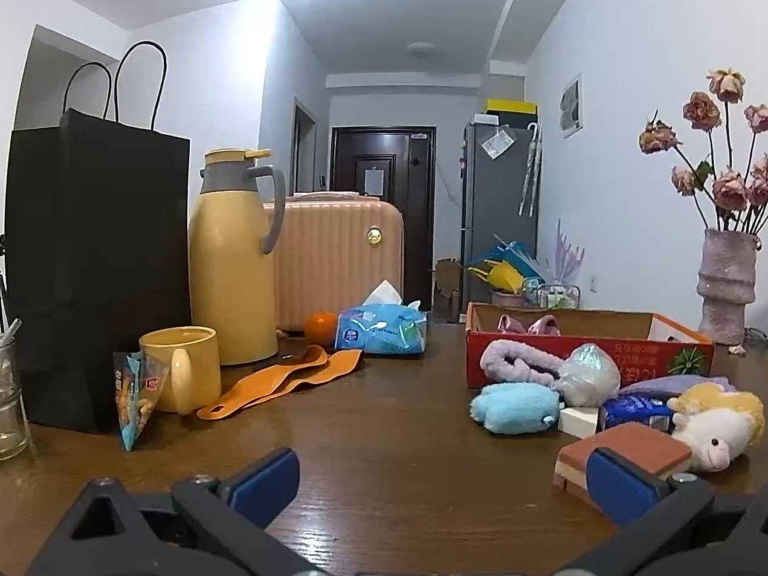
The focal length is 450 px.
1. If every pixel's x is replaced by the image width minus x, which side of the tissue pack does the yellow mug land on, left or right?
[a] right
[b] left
[a] right
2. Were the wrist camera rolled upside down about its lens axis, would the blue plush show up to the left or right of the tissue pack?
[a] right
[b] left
[b] left
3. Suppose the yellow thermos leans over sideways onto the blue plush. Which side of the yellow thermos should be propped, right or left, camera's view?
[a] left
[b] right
[b] right
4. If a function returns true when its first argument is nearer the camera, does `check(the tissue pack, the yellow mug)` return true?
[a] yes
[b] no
[b] no
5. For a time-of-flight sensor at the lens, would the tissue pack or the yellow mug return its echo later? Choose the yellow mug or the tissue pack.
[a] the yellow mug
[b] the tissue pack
[b] the tissue pack
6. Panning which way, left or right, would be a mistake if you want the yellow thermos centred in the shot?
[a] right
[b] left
[a] right
